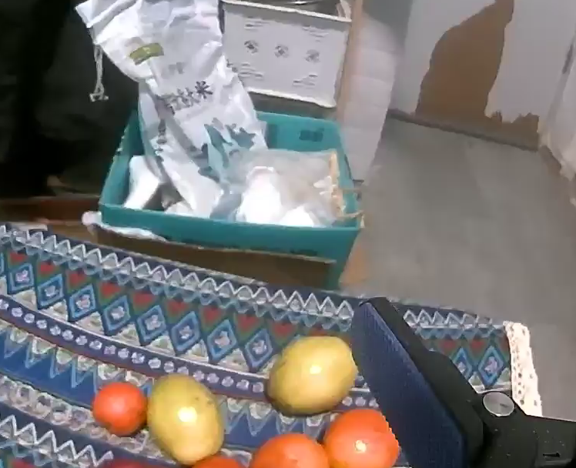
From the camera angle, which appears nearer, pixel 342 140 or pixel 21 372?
pixel 21 372

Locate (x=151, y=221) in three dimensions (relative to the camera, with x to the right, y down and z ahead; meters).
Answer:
(-0.177, -0.016, 0.600)

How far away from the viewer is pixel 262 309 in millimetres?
480

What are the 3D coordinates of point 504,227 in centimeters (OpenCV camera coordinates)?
(67.2, 0.1, 135.5)

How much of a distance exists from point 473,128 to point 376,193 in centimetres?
67.8

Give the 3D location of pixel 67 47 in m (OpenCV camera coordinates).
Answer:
(-0.338, -0.293, 0.645)

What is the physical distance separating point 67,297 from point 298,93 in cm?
55.4

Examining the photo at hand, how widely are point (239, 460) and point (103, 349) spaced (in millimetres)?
168

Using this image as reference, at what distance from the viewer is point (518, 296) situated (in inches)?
45.19

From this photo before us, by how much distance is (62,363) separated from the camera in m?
0.398

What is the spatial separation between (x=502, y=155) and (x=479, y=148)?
0.102 metres

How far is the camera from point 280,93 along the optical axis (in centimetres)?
82.7

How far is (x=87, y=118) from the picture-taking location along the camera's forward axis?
688 mm

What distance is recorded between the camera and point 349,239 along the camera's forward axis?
64.7 cm

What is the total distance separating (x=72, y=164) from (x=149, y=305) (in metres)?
0.612

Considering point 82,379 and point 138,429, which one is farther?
point 82,379

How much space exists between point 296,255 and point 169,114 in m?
0.260

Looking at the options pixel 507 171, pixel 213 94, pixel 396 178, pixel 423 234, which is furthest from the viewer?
pixel 507 171

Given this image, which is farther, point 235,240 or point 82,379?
point 235,240

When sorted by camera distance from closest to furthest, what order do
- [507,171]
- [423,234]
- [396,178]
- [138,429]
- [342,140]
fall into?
[138,429] < [342,140] < [423,234] < [396,178] < [507,171]

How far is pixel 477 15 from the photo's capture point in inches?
57.62

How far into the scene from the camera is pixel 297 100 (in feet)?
2.736

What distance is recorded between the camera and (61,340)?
1.351 feet
